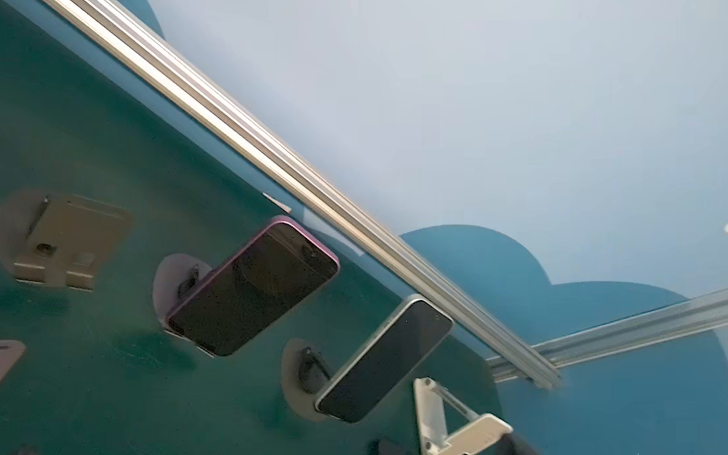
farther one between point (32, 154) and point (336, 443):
Point (336, 443)
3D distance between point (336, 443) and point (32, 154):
40.8 cm
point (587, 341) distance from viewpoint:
86.2 cm
